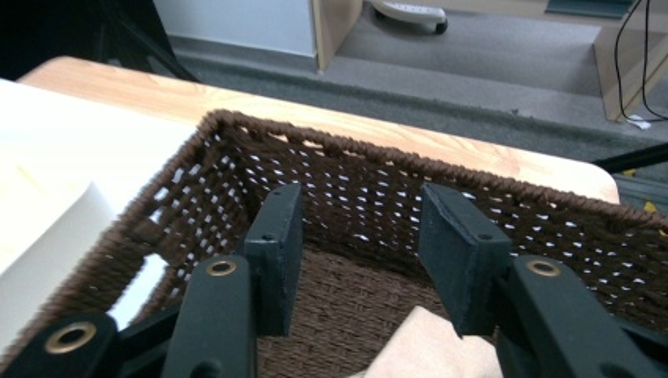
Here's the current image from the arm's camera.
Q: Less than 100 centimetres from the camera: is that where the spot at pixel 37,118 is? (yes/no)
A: Yes
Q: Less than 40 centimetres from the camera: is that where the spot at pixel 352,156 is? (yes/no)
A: Yes
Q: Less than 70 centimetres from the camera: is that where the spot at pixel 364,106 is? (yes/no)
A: No
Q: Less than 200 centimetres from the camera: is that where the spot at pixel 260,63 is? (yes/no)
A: Yes
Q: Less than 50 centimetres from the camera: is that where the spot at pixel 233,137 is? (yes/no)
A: Yes
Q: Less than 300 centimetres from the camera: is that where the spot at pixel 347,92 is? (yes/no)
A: Yes
